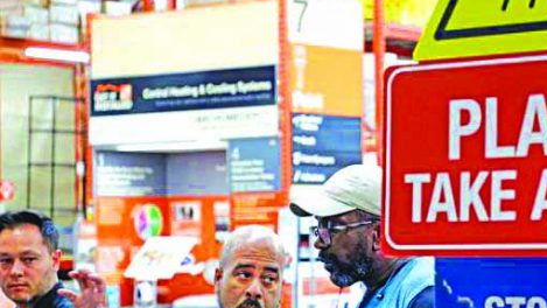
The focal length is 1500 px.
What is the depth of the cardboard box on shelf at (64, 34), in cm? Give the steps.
Opposite edges: (49, 32), (79, 35)
Actual size ≈ 26.1 cm
Size in pixels = √((79 − 49)² + (35 − 32)²) = 30 px
Depth = focal length × actual size / size in pixels = 1500 × 26.1 / 30 = 1305.0 cm
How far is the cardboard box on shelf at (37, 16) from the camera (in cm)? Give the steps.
Opposite edges: (23, 15), (49, 14)
Actual size ≈ 22.6 cm
Size in pixels = √((49 − 23)² + (15 − 14)²) = 26 px
Depth = focal length × actual size / size in pixels = 1500 × 22.6 / 26 = 1303.8 cm
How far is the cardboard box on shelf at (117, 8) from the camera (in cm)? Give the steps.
Opposite edges: (102, 7), (132, 8)
Actual size ≈ 28.6 cm
Size in pixels = √((132 − 102)² + (8 − 7)²) = 30 px
Depth = focal length × actual size / size in pixels = 1500 × 28.6 / 30 = 1430.0 cm
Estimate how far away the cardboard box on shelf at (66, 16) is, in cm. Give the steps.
Opposite edges: (49, 14), (79, 15)
Actual size ≈ 26.2 cm
Size in pixels = √((79 − 49)² + (15 − 14)²) = 30 px
Depth = focal length × actual size / size in pixels = 1500 × 26.2 / 30 = 1310.0 cm
